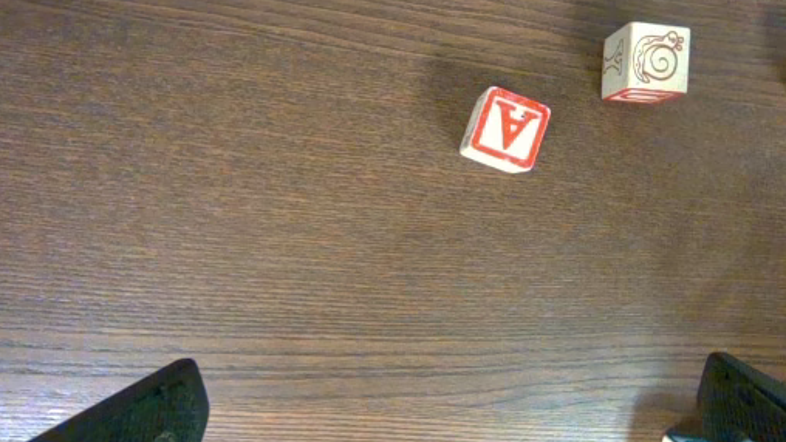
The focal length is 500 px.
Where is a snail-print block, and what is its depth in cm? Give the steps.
Location: (645, 51)
Opposite edges: (604, 60), (688, 65)
Span in the image = sqrt((688 - 604)^2 + (65 - 60)^2) = 84 px
True span ≈ 3.8 cm
Depth = focal length * true span / span in the image = 500 * 3.8 / 84 = 22.6 cm
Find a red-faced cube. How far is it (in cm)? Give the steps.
Location: (508, 122)
Opposite edges: (470, 118), (539, 143)
Span in the image = sqrt((539 - 470)^2 + (143 - 118)^2) = 73 px
True span ≈ 3.2 cm
Depth = focal length * true span / span in the image = 500 * 3.2 / 73 = 21.9 cm
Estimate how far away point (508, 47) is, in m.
0.256
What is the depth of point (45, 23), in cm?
22.7
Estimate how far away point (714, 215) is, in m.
0.272
